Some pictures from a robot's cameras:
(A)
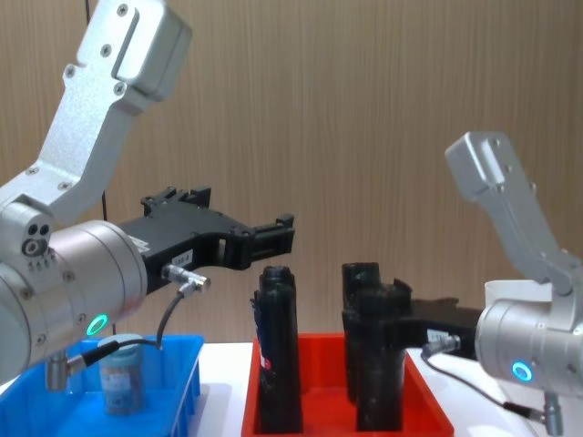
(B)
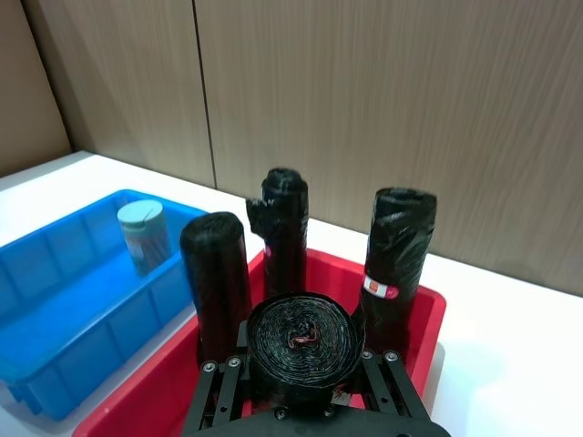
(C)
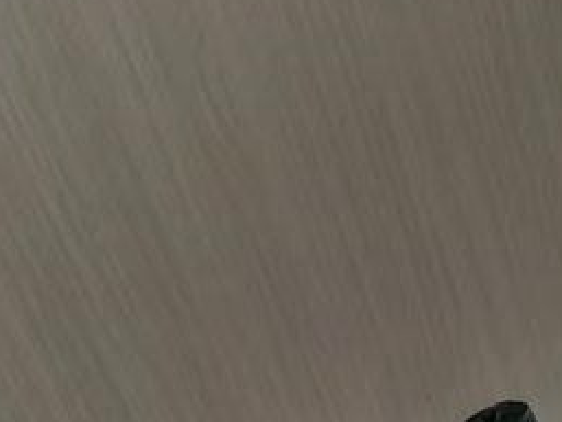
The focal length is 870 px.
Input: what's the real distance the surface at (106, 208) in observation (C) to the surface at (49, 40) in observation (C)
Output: 3.8 inches.
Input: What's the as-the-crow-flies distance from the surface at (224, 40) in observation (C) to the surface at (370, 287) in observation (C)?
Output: 7.1 inches.
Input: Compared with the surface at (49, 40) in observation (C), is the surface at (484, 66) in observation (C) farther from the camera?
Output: Yes.
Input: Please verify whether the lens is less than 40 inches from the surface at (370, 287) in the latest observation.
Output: Yes.
